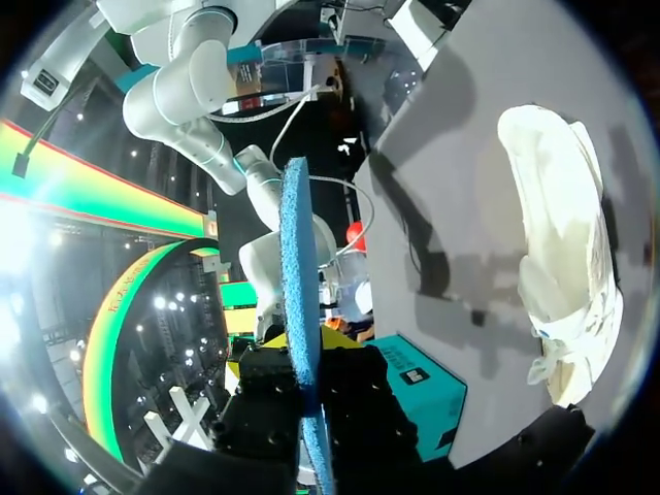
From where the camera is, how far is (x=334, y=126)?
2.645 metres

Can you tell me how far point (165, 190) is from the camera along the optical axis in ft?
17.045

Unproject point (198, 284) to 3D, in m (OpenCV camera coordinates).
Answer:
(-4.066, 1.288, 6.387)

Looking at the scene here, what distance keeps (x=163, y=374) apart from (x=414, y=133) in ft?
21.500

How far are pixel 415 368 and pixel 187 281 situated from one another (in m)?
7.015

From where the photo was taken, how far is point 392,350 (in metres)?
0.535

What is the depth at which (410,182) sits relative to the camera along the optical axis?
0.465m

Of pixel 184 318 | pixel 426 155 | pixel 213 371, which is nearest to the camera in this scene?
pixel 426 155

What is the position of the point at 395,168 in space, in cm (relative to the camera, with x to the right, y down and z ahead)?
(19.7, -20.3, 52.9)

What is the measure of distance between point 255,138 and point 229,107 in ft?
11.746

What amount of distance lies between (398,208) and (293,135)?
225.0cm

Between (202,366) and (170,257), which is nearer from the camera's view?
(170,257)

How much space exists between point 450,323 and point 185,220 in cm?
681.9

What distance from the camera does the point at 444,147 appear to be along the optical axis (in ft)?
1.036

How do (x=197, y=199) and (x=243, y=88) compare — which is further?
(x=197, y=199)

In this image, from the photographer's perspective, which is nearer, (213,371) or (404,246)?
(404,246)

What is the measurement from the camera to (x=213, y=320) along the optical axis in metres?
6.771

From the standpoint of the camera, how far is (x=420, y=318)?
1.615 feet

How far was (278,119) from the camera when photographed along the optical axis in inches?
87.08

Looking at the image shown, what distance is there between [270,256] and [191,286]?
23.088ft

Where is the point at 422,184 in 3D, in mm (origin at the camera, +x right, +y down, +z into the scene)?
(217, -131, 420)

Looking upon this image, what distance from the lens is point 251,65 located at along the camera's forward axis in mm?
3658

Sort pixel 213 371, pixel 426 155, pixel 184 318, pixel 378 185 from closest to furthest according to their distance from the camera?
pixel 426 155
pixel 378 185
pixel 184 318
pixel 213 371
